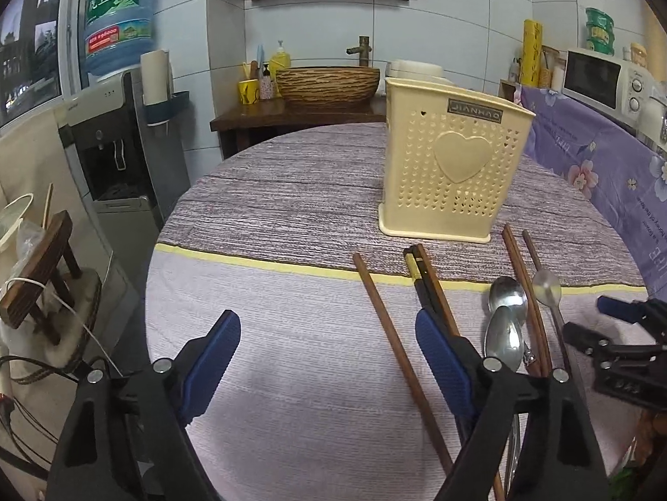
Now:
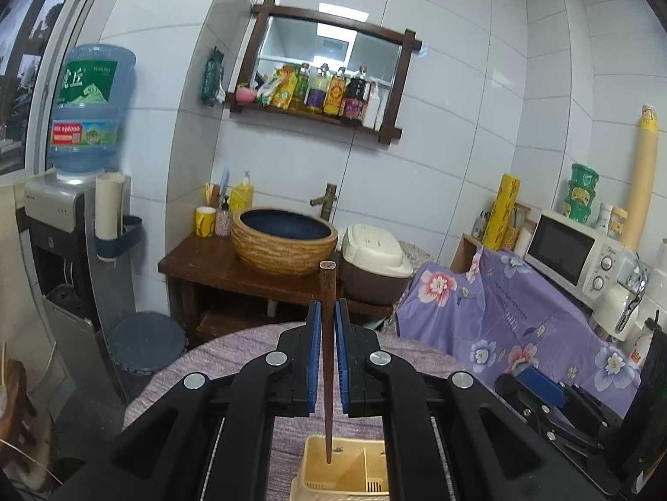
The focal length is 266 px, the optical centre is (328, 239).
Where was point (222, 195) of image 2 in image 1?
[261, 65]
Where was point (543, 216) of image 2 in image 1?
[570, 52]
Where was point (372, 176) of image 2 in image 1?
[400, 28]
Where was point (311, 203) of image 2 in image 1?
[348, 52]
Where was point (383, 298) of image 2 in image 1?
hidden
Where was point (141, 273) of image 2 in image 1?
[193, 147]
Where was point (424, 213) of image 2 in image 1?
[459, 59]
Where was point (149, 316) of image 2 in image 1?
hidden
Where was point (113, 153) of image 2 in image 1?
[150, 44]
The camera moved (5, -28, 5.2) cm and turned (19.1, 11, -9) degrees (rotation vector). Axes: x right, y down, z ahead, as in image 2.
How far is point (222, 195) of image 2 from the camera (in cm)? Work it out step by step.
Same point in image 1: (261, 65)
Lens distortion: too large to triangulate
Depth ≈ 108.3 cm
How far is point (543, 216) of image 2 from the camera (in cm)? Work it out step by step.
Same point in image 1: (570, 52)
Lens distortion: too large to triangulate
Depth ≈ 84.0 cm
